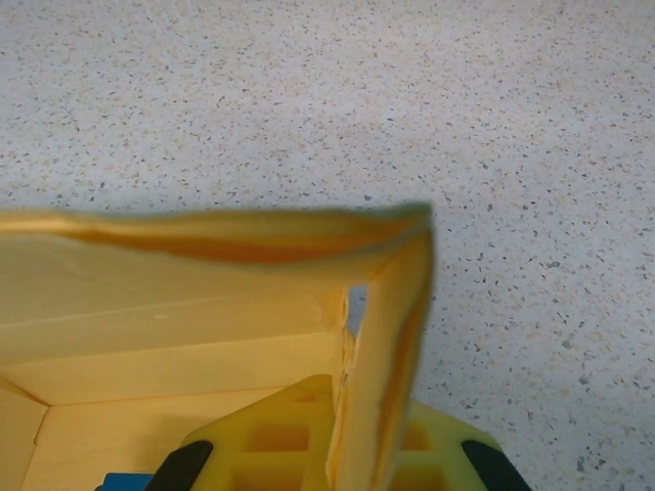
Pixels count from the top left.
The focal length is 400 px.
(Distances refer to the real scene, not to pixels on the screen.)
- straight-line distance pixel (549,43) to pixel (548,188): 5.9 inches.
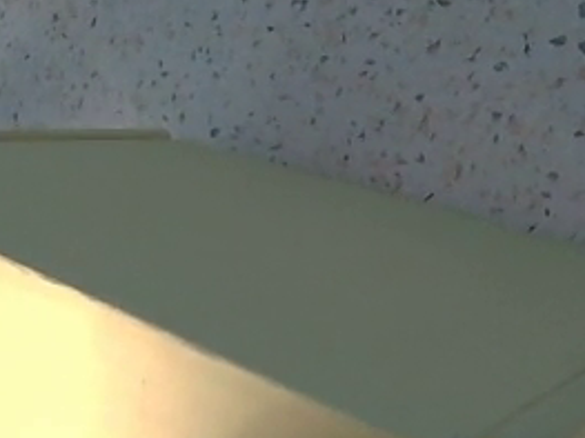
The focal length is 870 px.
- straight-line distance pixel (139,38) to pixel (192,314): 7.8 inches.
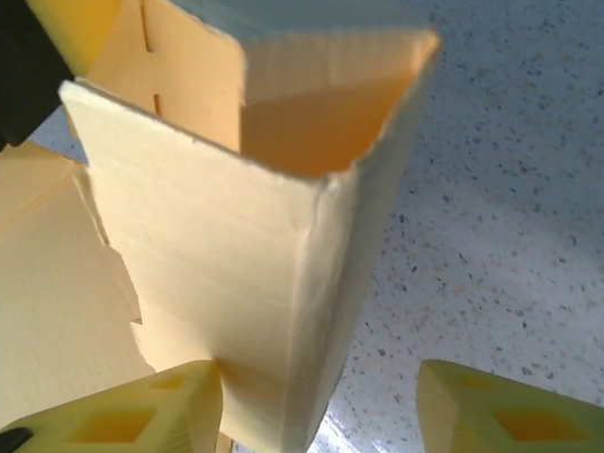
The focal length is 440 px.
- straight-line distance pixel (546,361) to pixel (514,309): 1.0 inches.
